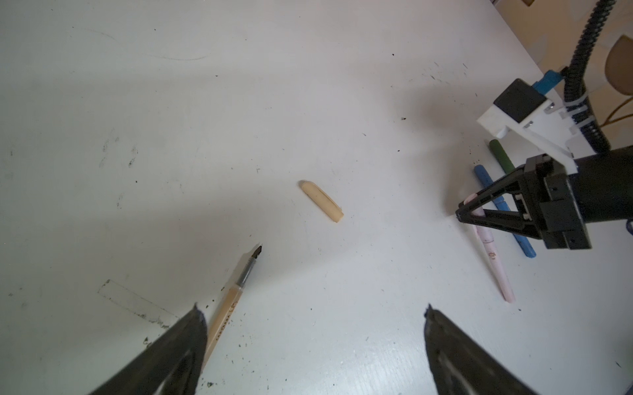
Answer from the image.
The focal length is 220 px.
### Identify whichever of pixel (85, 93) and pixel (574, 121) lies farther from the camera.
Pixel (85, 93)

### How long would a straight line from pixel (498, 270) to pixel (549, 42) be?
Around 58.2 cm

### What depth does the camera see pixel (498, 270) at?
Around 28.6 cm

